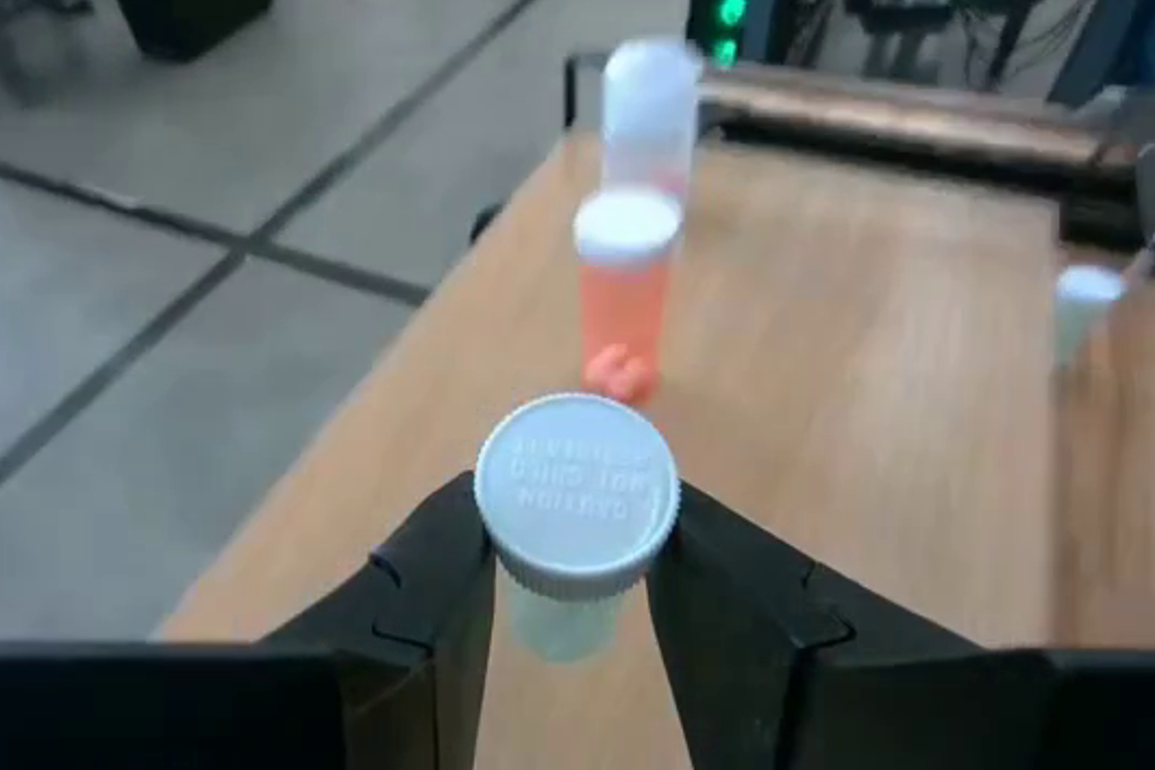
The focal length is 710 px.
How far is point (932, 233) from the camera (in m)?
0.255
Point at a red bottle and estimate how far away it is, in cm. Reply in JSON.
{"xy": [625, 292], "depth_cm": 18.3}
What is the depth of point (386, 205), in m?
2.053
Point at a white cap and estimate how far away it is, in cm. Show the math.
Pixel: (575, 492)
Edge pixels: (535, 399), (624, 588)
Size in pixels = sqrt((624 - 535)^2 + (588 - 399)^2) = 209 px
True size: about 2.8 cm
Depth = focal length * true size / size in pixels = 710 * 2.8 / 209 = 9.5 cm
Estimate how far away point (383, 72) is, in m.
2.635
